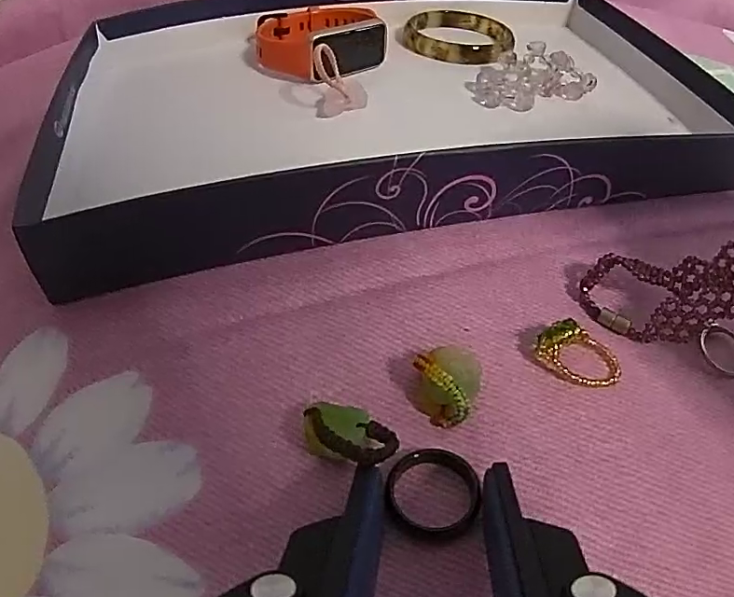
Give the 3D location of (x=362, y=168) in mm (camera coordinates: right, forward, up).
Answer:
(-2, 163, 38)

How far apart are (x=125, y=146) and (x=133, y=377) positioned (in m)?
0.118

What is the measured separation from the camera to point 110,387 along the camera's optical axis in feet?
0.476

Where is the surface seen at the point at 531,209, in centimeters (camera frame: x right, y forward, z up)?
(5.8, 19.6, 3.2)

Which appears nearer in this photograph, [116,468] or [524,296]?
[116,468]

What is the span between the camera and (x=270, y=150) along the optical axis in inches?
8.60

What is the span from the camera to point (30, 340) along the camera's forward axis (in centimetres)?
15.5

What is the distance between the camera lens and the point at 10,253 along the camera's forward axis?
0.595 feet

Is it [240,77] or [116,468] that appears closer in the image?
[116,468]

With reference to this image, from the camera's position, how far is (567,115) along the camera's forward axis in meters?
0.249

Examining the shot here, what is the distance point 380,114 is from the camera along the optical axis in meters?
0.239

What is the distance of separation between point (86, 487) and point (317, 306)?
8.2 centimetres

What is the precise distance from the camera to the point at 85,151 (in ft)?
0.720

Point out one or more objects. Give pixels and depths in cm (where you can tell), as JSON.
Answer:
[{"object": "silver ring", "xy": [723, 352]}, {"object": "box", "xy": [387, 221], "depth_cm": 18.2}, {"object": "black ring", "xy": [434, 504]}]

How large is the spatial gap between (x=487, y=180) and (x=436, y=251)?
0.028m

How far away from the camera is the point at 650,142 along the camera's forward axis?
18.3 cm

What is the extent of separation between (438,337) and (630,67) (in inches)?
9.33

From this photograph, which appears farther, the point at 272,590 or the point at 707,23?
the point at 707,23
